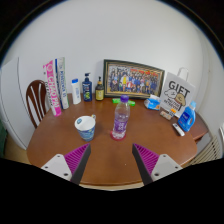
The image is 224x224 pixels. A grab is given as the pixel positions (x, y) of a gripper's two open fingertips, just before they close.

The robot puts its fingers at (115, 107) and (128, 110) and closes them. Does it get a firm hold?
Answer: No

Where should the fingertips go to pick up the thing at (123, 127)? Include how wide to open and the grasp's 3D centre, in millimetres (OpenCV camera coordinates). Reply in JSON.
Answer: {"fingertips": [[117, 102], [129, 105]], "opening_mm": 48, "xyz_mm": [42, -28, 332]}

